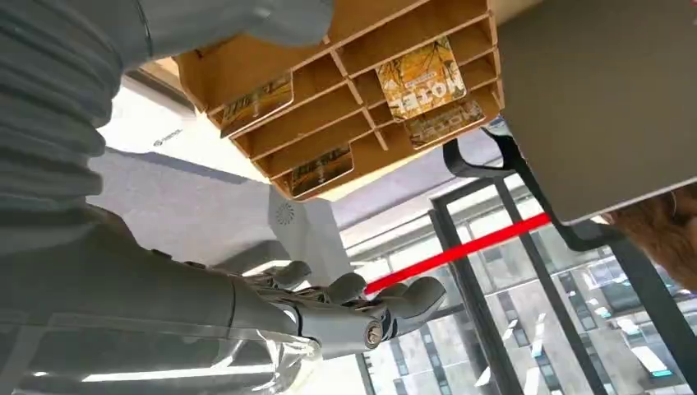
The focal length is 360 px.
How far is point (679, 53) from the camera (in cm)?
26.2
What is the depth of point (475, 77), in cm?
26.5
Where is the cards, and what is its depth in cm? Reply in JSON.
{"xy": [420, 78], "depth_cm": 25.3}
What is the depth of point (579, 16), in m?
0.329
